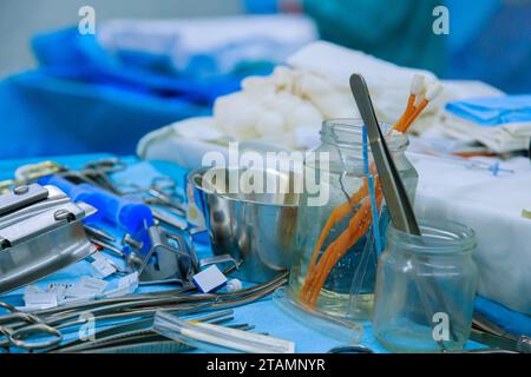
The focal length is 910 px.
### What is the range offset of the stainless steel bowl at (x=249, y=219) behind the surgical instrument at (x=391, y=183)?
Around 11.2 centimeters.

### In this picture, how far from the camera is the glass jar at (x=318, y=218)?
Around 79.5 centimeters.

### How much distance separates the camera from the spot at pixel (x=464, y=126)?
Around 110.2 centimeters.

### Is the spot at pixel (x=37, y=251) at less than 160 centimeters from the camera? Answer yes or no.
Yes.

